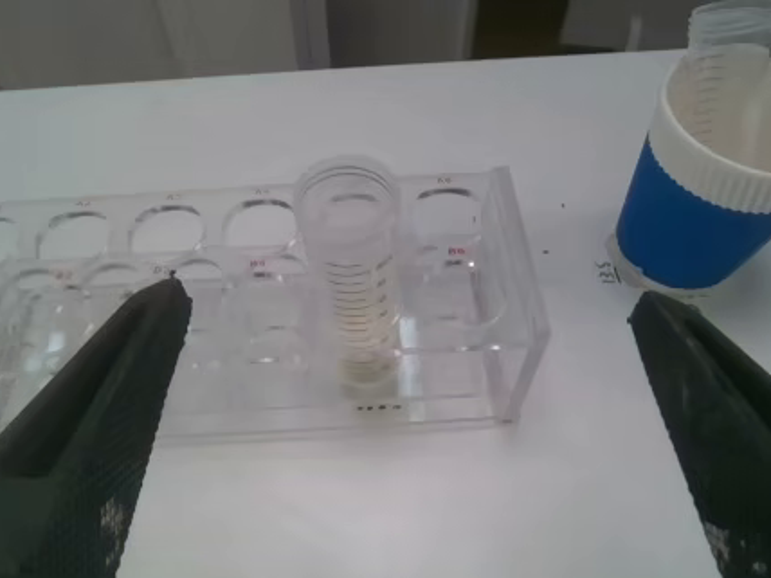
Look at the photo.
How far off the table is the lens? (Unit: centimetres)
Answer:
24.1 cm
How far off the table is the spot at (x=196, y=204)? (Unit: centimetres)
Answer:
6.8 cm
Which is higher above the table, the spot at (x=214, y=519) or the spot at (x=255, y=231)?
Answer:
the spot at (x=255, y=231)
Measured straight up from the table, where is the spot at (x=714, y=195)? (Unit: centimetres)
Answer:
7.3 cm
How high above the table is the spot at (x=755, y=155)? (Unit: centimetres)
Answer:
6.7 cm
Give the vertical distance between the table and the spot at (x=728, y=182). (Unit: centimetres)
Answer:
8.1 cm
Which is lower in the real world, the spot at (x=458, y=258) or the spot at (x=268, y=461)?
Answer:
the spot at (x=268, y=461)
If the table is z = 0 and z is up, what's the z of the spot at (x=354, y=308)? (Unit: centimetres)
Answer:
7.8 cm
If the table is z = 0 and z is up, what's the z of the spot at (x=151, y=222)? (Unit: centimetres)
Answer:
6.5 cm
